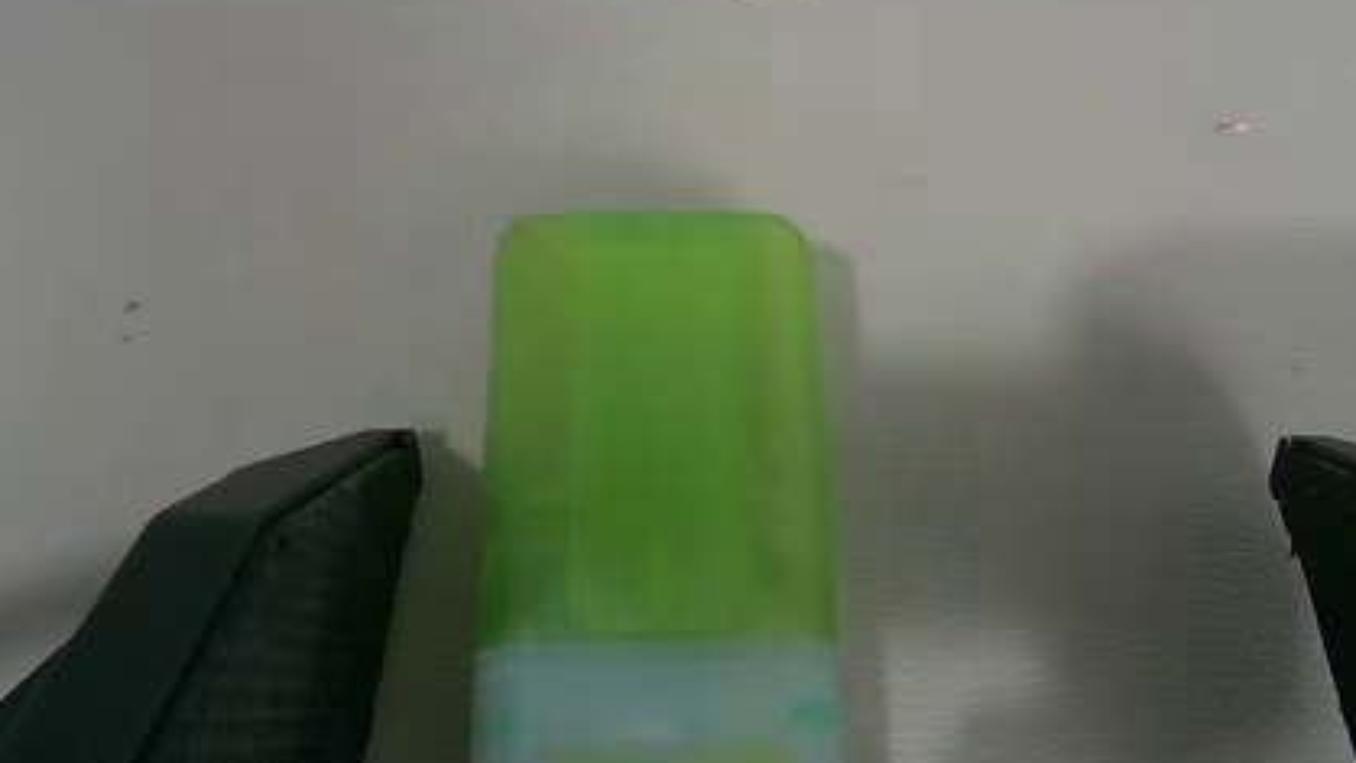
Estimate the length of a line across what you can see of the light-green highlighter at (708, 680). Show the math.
Physical span: about 2.3 cm
Endpoints: (475, 680), (841, 680)
Span in pixels = 841 - 475 = 366 px
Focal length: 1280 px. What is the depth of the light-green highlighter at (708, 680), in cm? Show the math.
Distance from the camera = focal length * physical span / span in pixels = 1280 * 2.3 / 366 = 8.0 cm
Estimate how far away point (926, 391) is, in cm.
10.5
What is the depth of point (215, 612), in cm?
6.6
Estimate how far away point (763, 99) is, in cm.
11.3
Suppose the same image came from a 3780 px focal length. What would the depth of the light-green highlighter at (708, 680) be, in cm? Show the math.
Distance from the camera = focal length * physical span / span in pixels = 3780 * 2.3 / 366 = 23.8 cm
